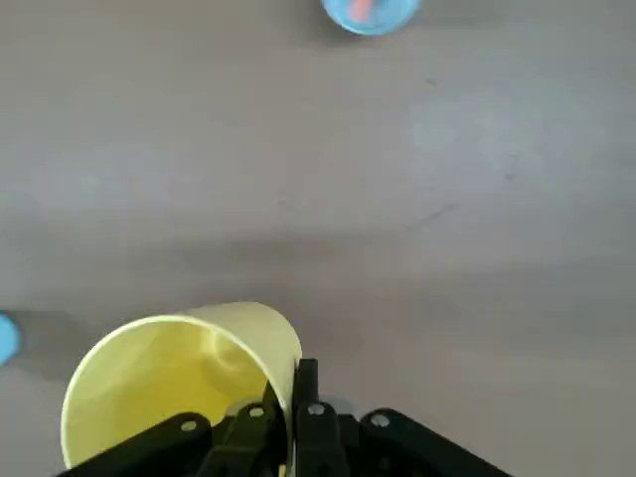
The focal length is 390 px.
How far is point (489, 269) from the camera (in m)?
0.328
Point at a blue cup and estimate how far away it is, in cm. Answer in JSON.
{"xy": [390, 15], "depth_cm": 30.7}
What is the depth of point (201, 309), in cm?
15.5
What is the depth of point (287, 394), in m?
0.122
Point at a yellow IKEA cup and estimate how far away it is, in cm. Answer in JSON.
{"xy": [204, 360], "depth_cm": 19.6}
